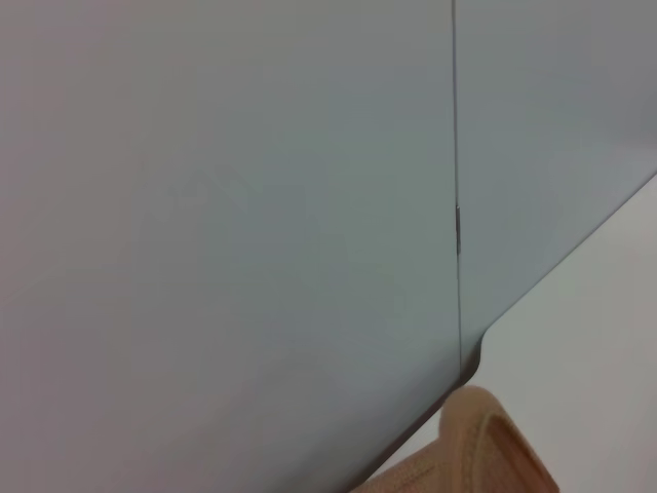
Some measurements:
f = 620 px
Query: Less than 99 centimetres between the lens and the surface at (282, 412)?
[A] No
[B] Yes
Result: [B]
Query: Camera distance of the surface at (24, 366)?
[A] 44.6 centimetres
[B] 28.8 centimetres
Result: [B]
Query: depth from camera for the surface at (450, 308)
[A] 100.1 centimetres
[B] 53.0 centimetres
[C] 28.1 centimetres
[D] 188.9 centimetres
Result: [B]
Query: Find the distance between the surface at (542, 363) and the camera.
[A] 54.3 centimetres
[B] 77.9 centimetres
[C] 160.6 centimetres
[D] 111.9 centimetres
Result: [A]
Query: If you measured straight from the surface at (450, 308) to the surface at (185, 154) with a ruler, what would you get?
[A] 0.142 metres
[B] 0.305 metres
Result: [B]
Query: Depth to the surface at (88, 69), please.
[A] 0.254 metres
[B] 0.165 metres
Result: [A]
